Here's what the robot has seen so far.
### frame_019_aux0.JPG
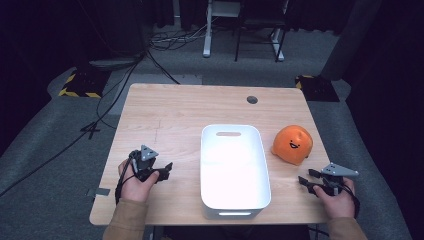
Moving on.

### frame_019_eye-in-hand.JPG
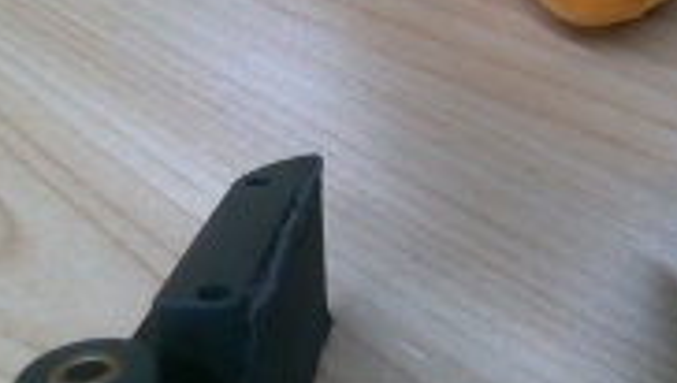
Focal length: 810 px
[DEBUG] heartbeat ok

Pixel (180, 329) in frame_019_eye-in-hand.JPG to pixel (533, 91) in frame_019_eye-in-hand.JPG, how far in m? about 0.079 metres
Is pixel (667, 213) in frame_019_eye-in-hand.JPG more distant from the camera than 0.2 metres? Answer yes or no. no
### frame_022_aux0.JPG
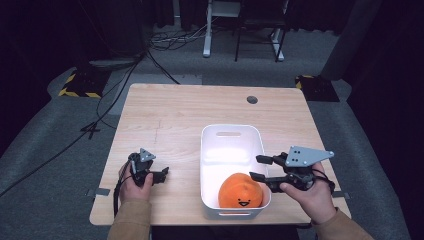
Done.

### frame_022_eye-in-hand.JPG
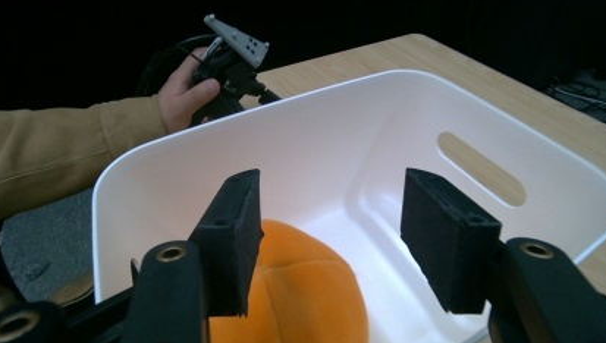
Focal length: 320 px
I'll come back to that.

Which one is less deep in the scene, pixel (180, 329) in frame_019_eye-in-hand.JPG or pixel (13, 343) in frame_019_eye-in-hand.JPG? pixel (180, 329) in frame_019_eye-in-hand.JPG
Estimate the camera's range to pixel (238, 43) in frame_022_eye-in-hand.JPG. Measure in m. about 0.339 metres
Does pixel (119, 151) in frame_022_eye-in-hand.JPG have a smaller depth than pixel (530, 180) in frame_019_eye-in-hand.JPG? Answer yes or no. no
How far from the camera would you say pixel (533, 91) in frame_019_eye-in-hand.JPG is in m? about 0.128 metres
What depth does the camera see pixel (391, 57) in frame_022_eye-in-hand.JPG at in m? about 0.599 metres
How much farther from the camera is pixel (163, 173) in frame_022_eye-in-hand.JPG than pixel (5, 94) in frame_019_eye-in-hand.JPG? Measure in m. 0.070 metres
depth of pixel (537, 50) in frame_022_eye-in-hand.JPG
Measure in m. about 1.367 metres
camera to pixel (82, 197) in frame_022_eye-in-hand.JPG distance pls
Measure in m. about 1.144 metres
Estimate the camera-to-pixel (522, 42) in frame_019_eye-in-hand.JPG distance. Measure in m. about 0.133 metres
